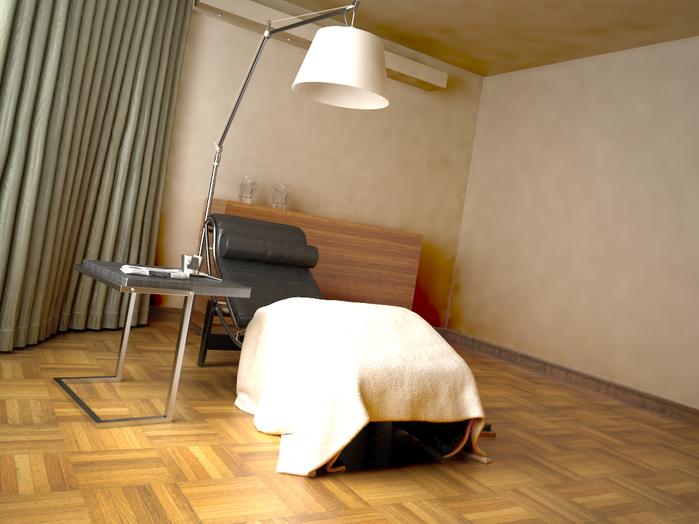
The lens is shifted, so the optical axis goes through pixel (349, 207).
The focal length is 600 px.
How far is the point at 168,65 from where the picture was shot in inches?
152

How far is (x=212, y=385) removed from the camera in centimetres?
281

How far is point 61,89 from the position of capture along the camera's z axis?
291 cm

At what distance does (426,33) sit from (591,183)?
5.65ft

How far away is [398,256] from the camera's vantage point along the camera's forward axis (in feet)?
15.4

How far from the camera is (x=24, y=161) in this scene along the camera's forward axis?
8.96 ft

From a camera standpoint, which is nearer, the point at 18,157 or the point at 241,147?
the point at 18,157

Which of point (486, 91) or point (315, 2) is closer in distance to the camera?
point (315, 2)

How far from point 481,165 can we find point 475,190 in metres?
0.23

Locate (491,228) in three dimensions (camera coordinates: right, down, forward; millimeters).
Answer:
(1249, 186, 5292)

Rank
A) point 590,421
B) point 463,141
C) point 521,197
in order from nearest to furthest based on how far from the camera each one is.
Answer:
point 590,421 → point 521,197 → point 463,141

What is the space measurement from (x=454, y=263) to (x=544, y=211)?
1077mm

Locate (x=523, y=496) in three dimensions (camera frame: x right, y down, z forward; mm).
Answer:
(601, 995, 2078)

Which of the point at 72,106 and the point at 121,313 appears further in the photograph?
the point at 121,313

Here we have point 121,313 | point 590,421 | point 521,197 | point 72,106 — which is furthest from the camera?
point 521,197

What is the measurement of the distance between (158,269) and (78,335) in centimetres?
134

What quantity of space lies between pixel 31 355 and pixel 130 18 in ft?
6.14

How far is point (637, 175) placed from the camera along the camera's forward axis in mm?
4215

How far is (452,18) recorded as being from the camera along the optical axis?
4.38 meters

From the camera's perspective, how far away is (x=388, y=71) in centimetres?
491

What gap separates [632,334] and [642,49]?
2025 mm

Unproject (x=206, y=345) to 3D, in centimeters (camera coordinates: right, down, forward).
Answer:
(-74, 71, 311)

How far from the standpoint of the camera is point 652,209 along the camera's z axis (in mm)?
4079
